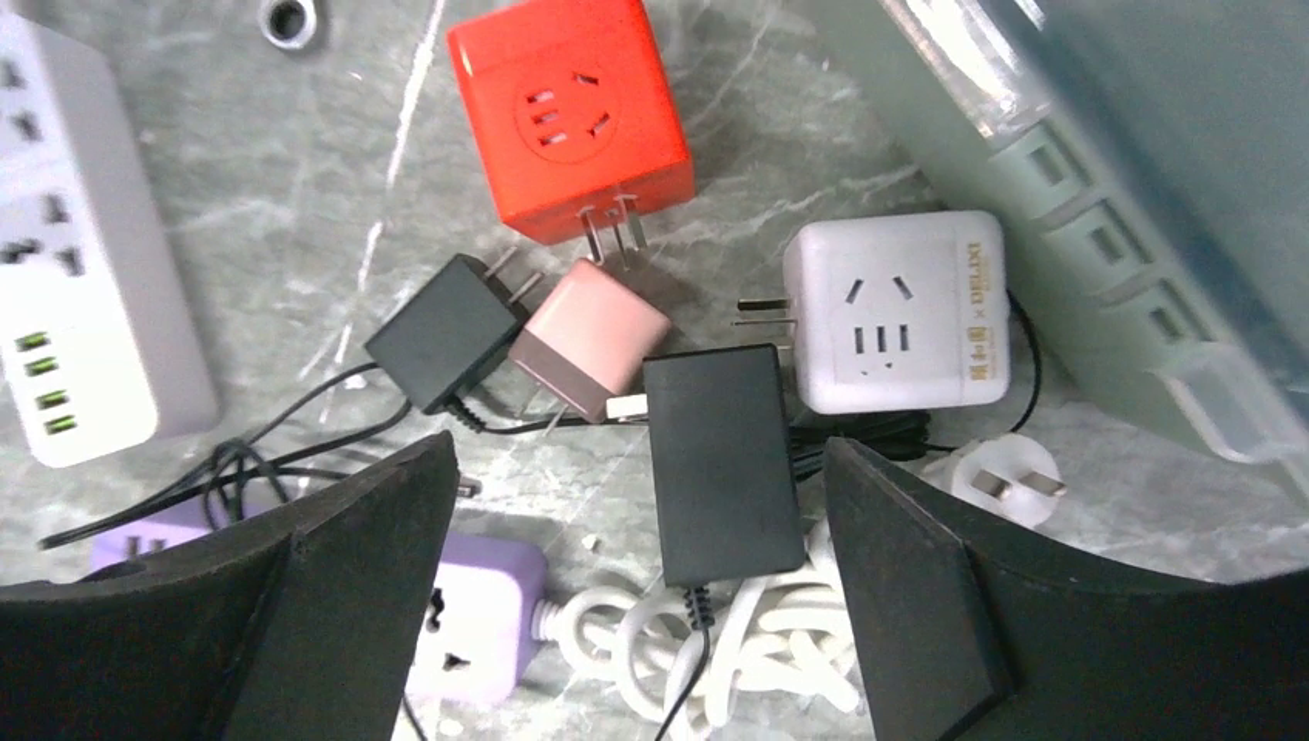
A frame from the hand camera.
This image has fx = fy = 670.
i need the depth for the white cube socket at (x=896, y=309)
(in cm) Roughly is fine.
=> Its depth is about 19 centimeters.
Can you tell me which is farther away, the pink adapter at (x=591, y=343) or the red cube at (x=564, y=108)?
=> The pink adapter is further.
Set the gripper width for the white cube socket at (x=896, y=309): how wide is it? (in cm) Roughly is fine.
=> roughly 6 centimeters
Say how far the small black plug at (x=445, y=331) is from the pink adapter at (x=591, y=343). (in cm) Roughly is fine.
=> Just about 5 centimeters.
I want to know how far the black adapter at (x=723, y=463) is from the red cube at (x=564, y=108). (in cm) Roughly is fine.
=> I get 12 centimeters.
